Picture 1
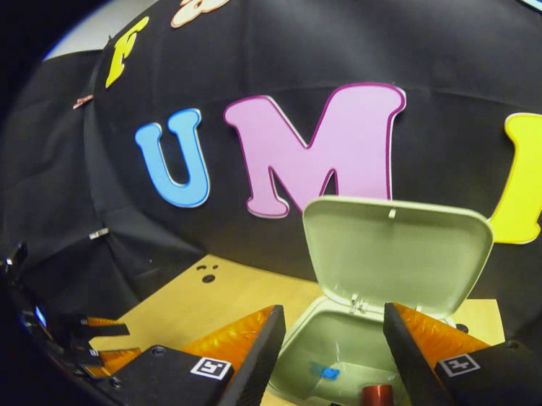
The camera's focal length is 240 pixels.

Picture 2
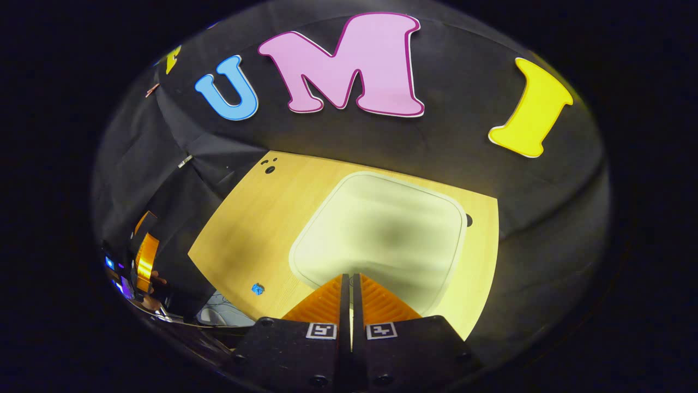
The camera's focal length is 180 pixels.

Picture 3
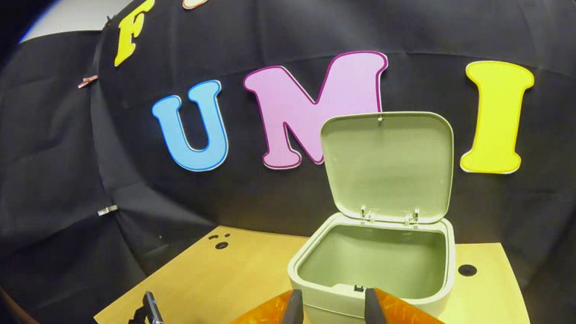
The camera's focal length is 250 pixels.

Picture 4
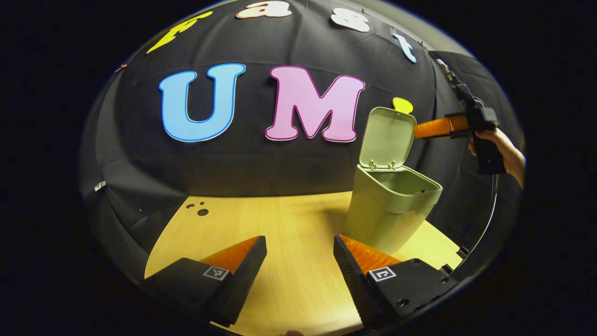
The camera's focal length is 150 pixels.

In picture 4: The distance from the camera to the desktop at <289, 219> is 0.545 m.
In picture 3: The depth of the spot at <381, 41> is 0.425 m.
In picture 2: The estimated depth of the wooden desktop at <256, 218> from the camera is 0.602 m.
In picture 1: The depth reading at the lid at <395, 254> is 0.195 m.
